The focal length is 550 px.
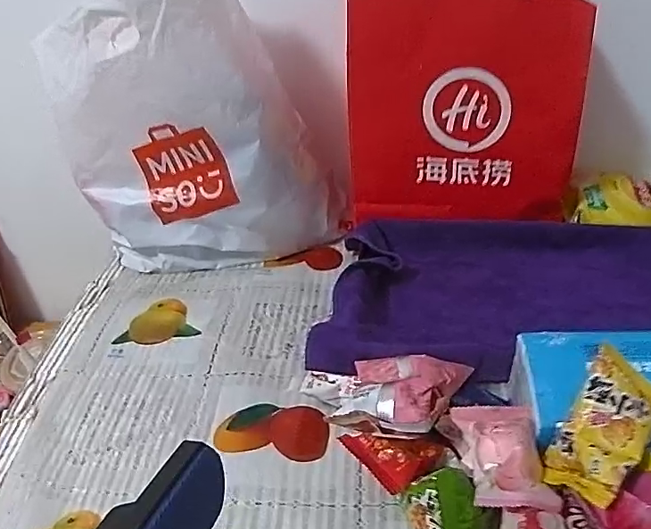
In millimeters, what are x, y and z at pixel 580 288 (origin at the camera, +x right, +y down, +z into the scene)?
(242, 22, 484)

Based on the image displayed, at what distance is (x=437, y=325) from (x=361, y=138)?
0.656 feet

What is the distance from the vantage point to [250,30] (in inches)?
19.11

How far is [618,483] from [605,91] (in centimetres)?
51.7

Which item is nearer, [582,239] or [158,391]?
[158,391]

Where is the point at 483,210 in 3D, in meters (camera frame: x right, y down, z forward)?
(0.163, -0.057, 0.551)

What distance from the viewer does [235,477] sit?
1.120ft

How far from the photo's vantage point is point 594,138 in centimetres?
61.3

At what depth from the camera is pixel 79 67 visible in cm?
45.0

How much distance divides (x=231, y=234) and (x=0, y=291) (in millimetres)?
500

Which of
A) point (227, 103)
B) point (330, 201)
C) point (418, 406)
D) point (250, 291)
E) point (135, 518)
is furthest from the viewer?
point (330, 201)

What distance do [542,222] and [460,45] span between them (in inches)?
8.01

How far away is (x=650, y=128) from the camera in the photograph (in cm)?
59.2

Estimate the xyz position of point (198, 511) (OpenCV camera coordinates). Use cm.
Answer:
(-2.7, 4.7, 9.9)

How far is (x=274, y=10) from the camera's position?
0.56 m

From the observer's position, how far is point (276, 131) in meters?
0.51

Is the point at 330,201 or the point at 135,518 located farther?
the point at 330,201

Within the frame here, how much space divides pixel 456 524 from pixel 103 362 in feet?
1.10

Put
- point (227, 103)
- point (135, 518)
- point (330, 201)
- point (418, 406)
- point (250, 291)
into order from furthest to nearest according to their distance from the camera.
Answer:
point (330, 201) > point (250, 291) > point (227, 103) > point (418, 406) > point (135, 518)

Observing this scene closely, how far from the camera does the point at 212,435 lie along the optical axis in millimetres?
375

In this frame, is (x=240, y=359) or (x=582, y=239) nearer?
(x=240, y=359)

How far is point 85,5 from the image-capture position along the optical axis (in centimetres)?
40.7

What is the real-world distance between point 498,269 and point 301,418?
0.844 feet
